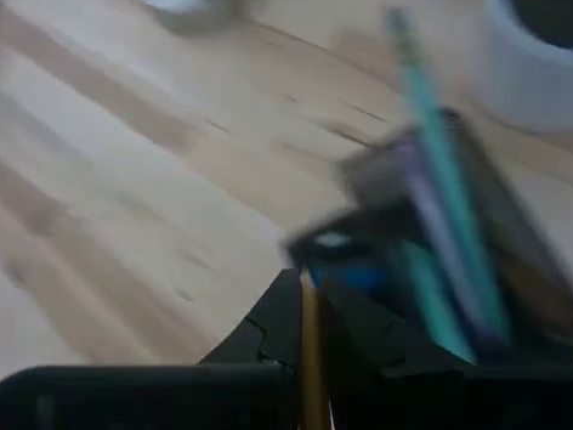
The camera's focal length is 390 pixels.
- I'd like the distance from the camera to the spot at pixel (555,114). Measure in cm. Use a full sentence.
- From the lens, the spot at pixel (555,114) is about 22.7cm away.
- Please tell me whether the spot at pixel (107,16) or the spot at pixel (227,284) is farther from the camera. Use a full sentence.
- In terms of distance to the camera, between the spot at pixel (107,16) and the spot at pixel (227,284) the larger belongs to the spot at pixel (107,16).
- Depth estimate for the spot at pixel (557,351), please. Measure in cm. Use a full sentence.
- Looking through the camera, the spot at pixel (557,351) is about 19.7cm away.
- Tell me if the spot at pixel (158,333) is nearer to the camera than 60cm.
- yes
